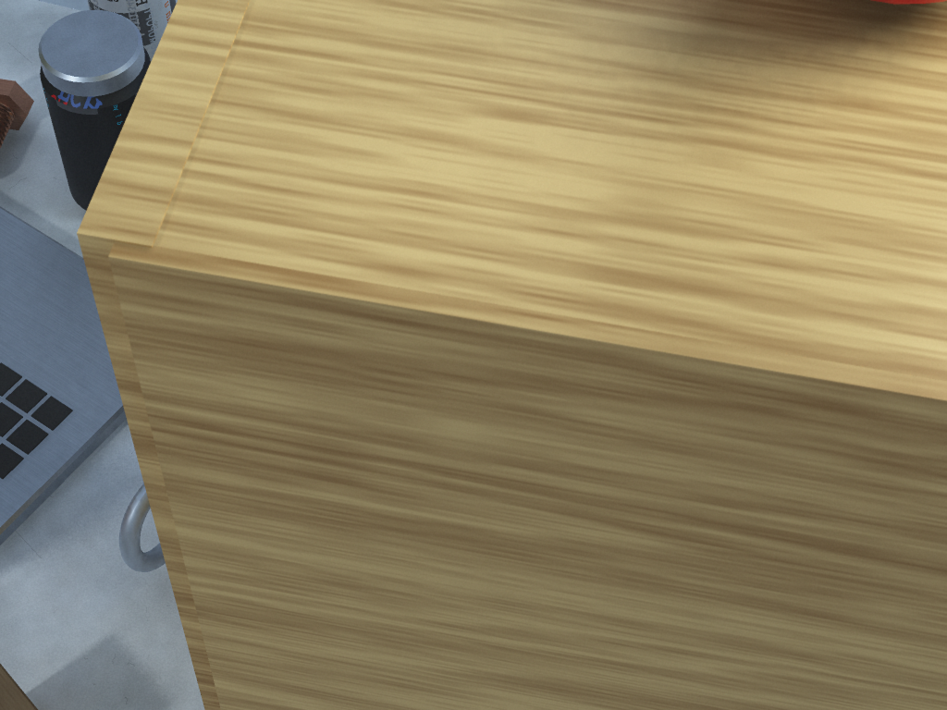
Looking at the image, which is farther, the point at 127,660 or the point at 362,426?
the point at 127,660

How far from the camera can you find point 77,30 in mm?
907

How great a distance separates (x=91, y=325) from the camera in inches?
36.35

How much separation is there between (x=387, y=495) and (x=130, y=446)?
0.586 metres

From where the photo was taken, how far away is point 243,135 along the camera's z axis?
299 mm

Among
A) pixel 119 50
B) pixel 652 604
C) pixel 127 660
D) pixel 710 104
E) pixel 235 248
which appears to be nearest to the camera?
pixel 235 248

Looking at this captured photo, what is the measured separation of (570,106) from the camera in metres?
0.306

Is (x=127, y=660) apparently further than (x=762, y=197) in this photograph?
Yes

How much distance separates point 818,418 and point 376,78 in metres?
0.105

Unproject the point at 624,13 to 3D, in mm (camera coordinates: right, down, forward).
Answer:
(30, -68, 321)

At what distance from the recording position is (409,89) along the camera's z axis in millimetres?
307

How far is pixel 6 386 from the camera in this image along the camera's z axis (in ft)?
2.941

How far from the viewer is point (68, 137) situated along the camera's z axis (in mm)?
926

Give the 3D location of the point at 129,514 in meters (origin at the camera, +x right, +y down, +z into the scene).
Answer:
(-0.165, 0.076, 0.775)

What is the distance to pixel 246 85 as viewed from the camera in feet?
1.006

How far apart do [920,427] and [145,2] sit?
0.780m

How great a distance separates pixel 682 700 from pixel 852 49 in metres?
0.158
